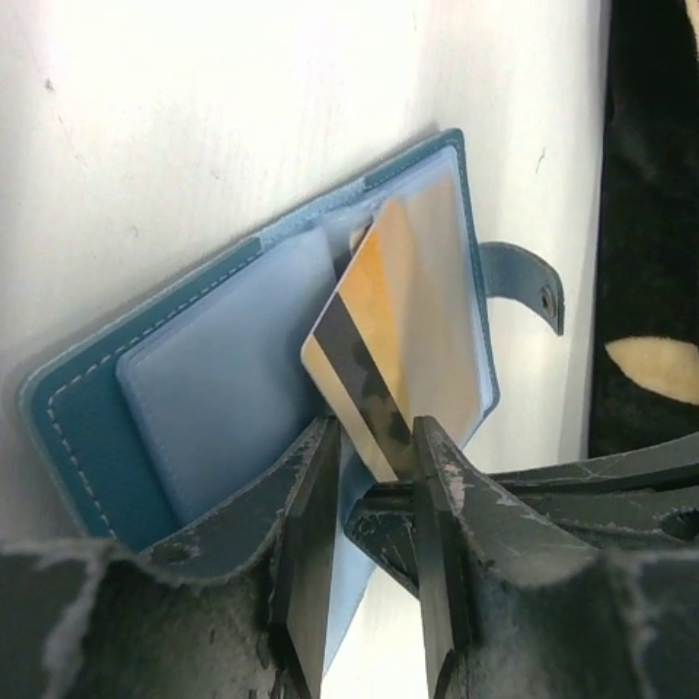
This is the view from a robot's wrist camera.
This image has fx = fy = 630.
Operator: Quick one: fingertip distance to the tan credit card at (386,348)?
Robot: 2.5cm
